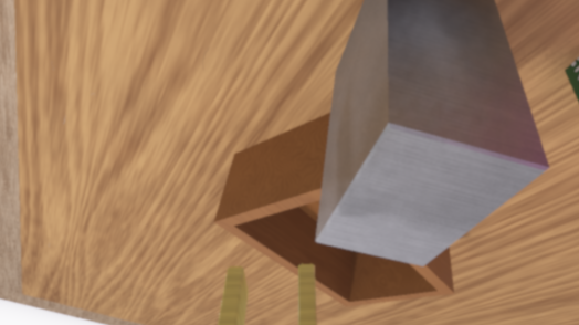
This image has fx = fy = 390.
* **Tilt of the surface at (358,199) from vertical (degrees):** 90°
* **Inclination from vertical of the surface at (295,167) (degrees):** 0°
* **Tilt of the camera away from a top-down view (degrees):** 52°
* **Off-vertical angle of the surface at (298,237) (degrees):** 0°
